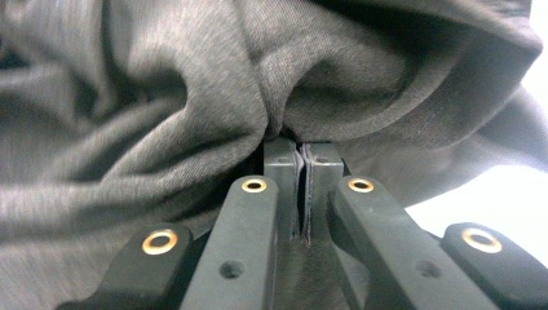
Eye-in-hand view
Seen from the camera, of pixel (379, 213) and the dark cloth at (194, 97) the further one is the dark cloth at (194, 97).
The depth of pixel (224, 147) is 0.095 m.
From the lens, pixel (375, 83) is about 0.104 m away.
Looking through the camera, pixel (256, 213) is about 0.070 m away.
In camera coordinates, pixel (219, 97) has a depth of 0.091 m.
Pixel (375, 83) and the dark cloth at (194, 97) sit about 0.065 m from each other.
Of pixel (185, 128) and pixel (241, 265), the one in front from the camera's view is pixel (241, 265).
